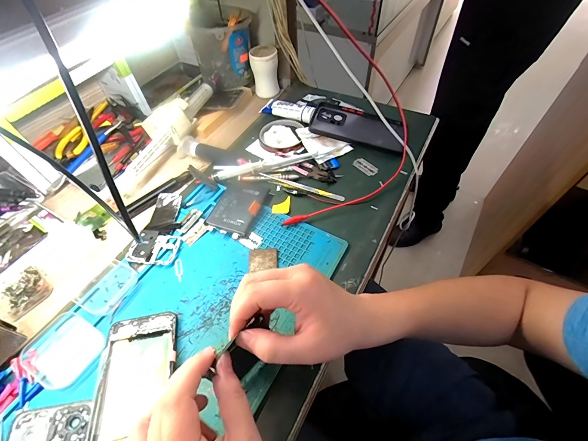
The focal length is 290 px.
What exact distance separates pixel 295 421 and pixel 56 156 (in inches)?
20.85

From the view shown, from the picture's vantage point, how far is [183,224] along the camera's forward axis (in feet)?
1.356

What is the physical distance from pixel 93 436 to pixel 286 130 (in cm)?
47.9

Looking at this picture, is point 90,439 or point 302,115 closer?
point 90,439

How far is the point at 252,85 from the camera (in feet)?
2.027

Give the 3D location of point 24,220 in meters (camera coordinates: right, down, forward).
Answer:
(-0.410, 0.000, 0.445)

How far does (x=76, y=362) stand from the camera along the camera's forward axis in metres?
0.307

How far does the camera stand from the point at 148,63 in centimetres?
69.6

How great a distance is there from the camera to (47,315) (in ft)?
1.177

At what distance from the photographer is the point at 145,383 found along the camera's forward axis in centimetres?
29.4

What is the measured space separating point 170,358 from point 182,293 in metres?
0.075

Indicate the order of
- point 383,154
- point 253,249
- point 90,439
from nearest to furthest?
point 90,439, point 253,249, point 383,154

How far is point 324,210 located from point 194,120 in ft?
0.955

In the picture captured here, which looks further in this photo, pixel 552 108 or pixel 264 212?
pixel 552 108

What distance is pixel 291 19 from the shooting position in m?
0.516

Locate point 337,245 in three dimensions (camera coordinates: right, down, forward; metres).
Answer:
(0.057, 0.032, 0.381)

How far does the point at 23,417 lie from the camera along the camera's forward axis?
277 mm

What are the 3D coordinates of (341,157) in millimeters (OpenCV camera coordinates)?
(78, -104, 482)

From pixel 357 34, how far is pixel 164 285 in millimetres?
1151

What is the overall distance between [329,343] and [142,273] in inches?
10.16

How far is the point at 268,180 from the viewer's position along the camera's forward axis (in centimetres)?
45.3

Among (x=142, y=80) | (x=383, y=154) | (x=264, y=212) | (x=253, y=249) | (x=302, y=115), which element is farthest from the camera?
(x=142, y=80)

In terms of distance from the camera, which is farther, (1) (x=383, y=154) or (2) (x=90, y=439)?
(1) (x=383, y=154)
